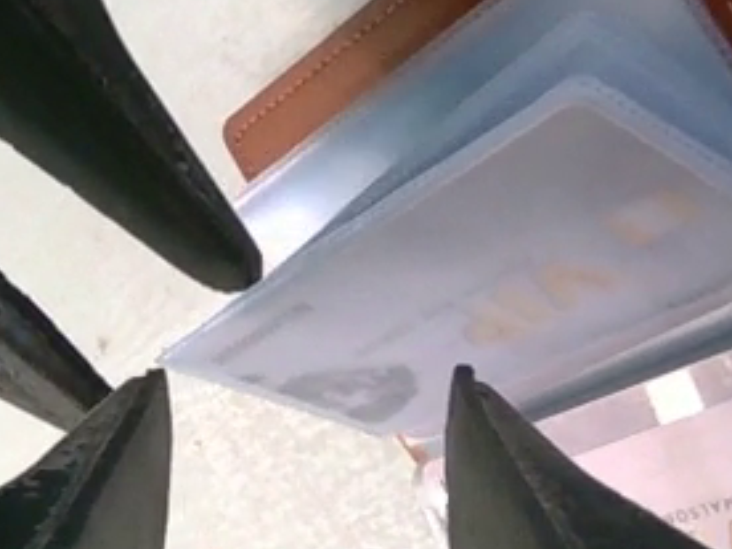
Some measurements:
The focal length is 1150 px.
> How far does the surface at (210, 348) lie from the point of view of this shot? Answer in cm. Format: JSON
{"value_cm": 19}
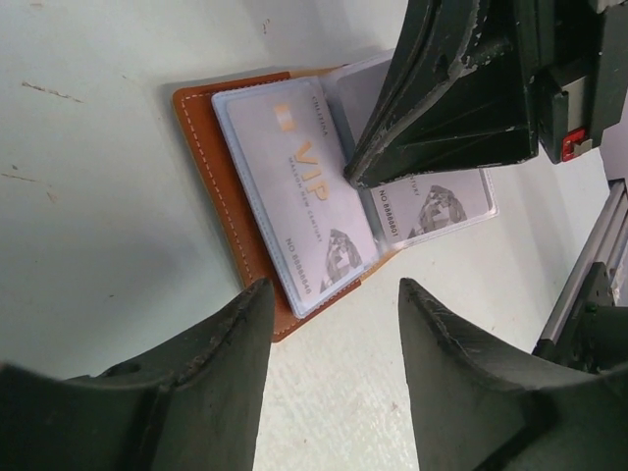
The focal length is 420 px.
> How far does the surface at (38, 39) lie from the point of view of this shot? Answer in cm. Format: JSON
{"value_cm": 13}
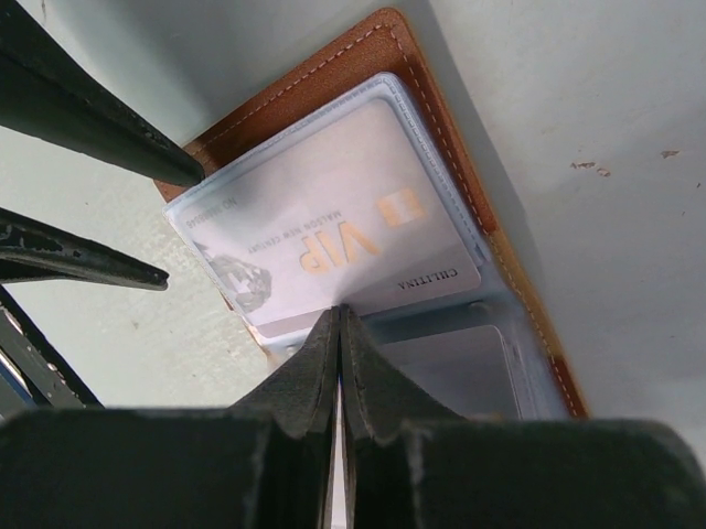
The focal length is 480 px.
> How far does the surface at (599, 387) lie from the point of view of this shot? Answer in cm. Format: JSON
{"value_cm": 13}
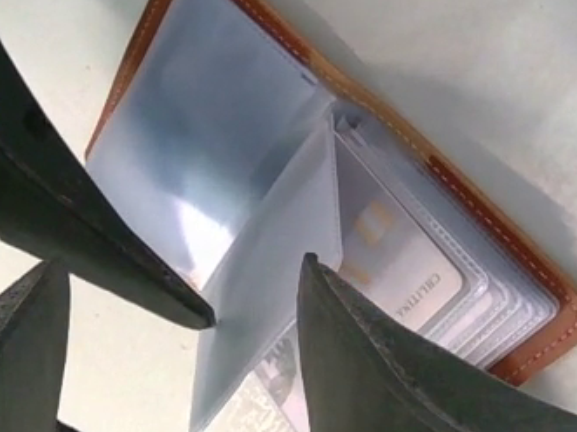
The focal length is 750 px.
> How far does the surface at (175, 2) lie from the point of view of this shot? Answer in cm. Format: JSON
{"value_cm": 22}
